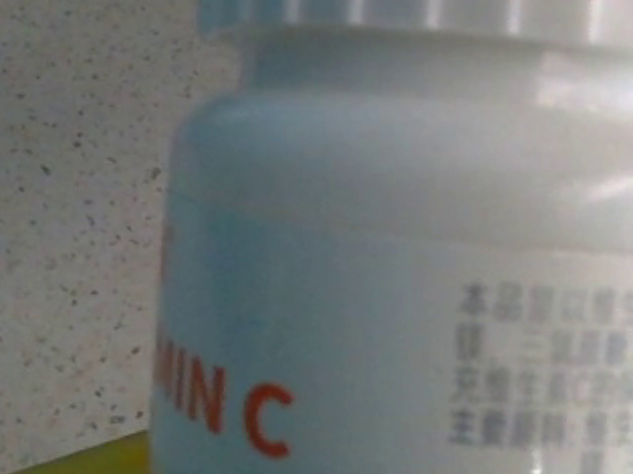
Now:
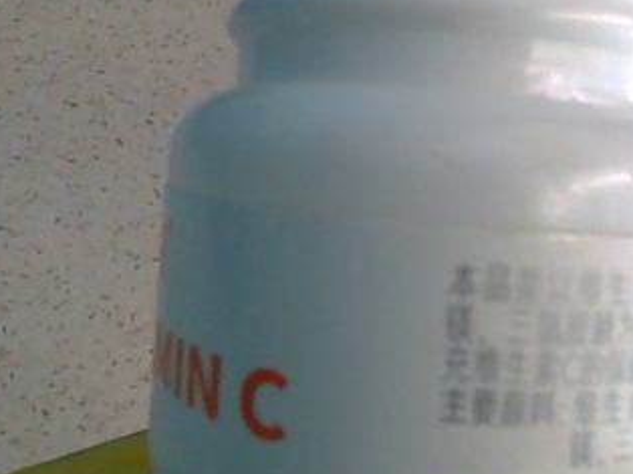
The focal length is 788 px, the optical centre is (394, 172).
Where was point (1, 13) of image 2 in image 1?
out of view
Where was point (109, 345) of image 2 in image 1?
[50, 393]
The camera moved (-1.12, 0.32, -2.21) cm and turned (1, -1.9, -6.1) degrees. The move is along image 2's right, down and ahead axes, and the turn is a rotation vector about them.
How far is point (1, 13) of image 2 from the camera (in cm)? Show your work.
In image 1: out of view, so can't triangulate
Depth: about 40.8 cm
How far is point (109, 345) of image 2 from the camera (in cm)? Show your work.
In image 1: (50, 393)
Lens distortion: small
Without the rotation = (50, 393) rotated by (-1, 1.9, 6.1) degrees = (57, 368)
Parallax in x = 57 - 109 = -52 px
Pixels from centre = 57 - 394 = -337 px
Depth = (focal length * move right - pixels from centre * move ahead) / parallax = (788 * (-1.12) - (-337) * (-2.21)) / (-52) = (-882.56 - 744.77) / (-52) = -1627.33 / (-52) = 31.3 cm
